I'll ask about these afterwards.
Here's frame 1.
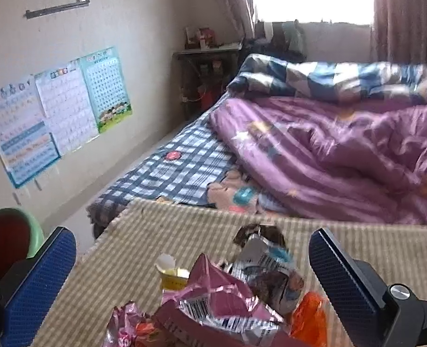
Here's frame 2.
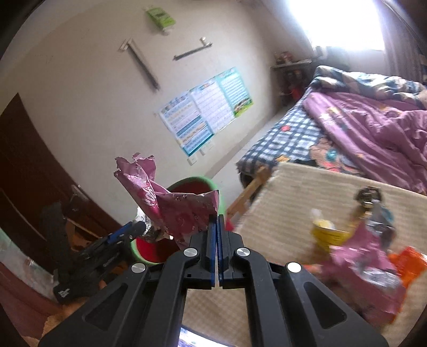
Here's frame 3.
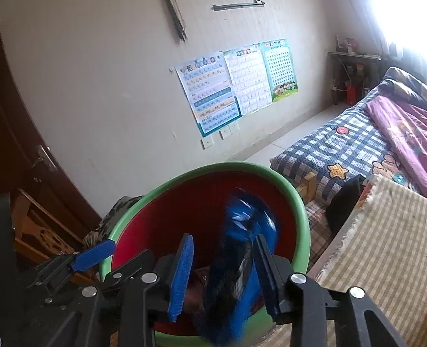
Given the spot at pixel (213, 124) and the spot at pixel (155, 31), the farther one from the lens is the spot at pixel (213, 124).
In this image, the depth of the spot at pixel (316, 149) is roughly 84 cm.
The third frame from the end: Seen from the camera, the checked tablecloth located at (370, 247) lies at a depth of 32 cm.
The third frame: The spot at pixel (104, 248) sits 18 cm from the camera.
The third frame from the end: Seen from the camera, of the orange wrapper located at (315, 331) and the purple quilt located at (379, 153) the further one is the purple quilt.
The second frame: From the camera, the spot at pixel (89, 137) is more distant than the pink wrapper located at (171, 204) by 90 cm.
